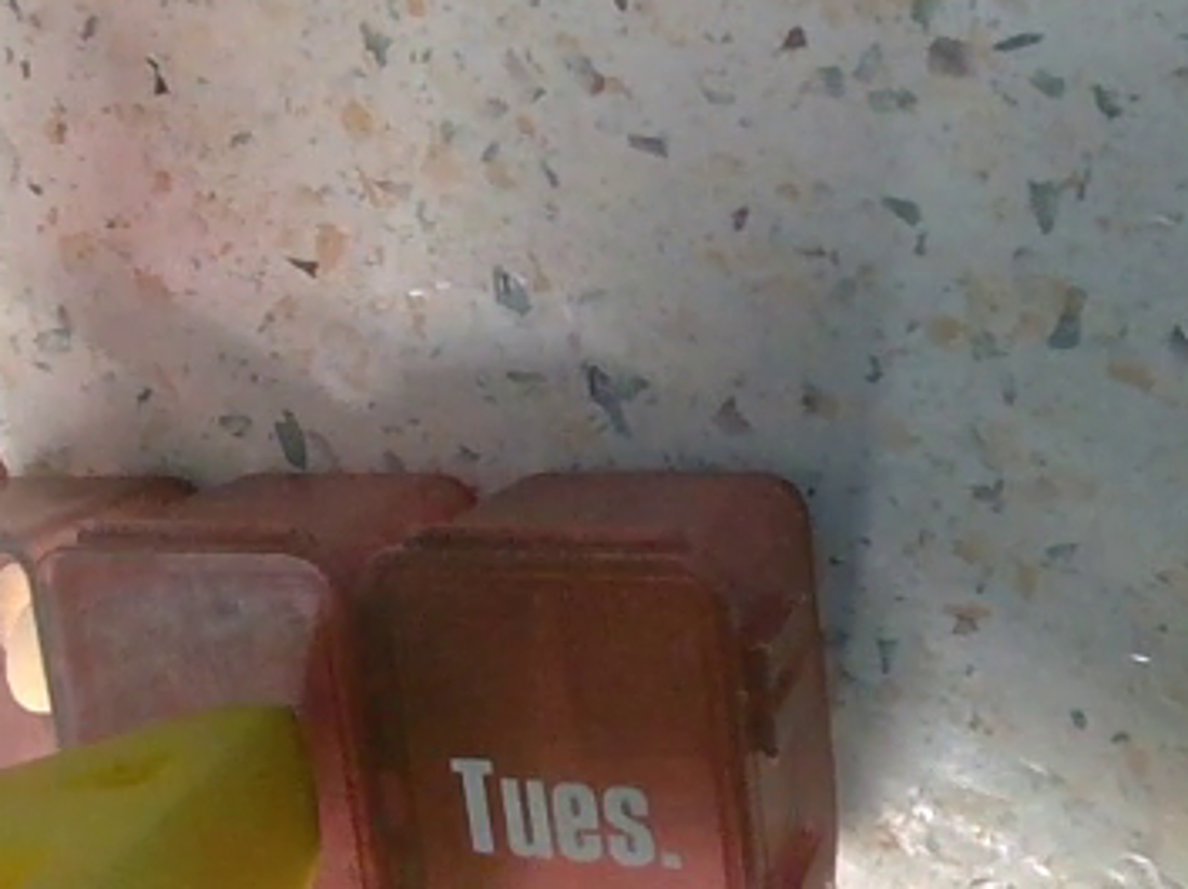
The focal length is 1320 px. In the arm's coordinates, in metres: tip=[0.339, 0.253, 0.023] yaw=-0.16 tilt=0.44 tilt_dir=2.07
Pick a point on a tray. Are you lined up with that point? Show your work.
Tray: pixel (582, 769)
Going straight down, the gripper lands at: (772, 766)
Error right in the picture ≈ -0.011 m
Error up in the picture ≈ 0.002 m
Picture right, in the arm's axes = (cos(yaw), sin(yaw)) = (cos(-0.16), sin(-0.16)) = (0.987, -0.159)
Picture up, in the arm's axes = (-sin(yaw), cos(yaw)) = (0.159, 0.987)
Move = error right × picture right + error up × picture up = -0.011 × (0.987, -0.159) + 0.002 × (0.159, 0.987) = (-0.011, 0.004) m
Target = tip + move = (0.339, 0.253) + (-0.011, 0.004) = (0.328, 0.257) m
Distance to move = √((-0.011)² + 0.004²) = 0.012 m
Lined up (within 0.02 m)? 0.012 < 0.02, so yes
